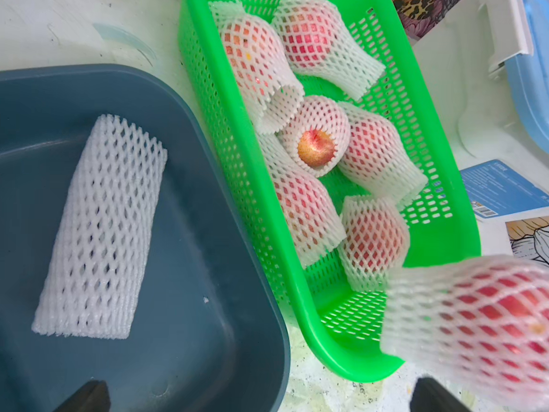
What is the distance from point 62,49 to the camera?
25.6 cm

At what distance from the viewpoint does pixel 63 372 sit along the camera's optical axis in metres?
0.198

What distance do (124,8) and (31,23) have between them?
0.264ft

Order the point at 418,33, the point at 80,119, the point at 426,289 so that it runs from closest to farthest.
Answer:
the point at 426,289 → the point at 80,119 → the point at 418,33

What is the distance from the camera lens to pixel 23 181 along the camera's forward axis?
0.701ft

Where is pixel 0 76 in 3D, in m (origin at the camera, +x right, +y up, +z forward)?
(-0.151, 0.066, 0.170)

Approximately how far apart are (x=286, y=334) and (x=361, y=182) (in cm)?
19.2

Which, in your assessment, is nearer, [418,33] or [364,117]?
[364,117]

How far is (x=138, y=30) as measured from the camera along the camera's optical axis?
299 millimetres

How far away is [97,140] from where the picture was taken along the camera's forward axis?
0.741ft

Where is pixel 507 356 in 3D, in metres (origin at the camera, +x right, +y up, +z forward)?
(0.113, -0.068, 0.153)

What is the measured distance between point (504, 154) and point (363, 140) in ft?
0.564

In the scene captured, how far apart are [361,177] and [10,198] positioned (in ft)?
1.015

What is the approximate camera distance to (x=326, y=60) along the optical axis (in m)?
0.352

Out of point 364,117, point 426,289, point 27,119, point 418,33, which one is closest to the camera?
point 426,289

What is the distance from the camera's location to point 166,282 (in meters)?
0.247

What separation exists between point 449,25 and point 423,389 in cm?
47.2

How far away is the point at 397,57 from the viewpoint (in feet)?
1.220

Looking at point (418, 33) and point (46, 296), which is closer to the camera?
point (46, 296)

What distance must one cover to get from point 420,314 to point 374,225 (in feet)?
0.454

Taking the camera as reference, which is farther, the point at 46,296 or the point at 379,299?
the point at 379,299

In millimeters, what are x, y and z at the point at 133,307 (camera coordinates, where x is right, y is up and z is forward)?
(-96, -65, 208)

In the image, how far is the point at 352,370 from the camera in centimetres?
20.8
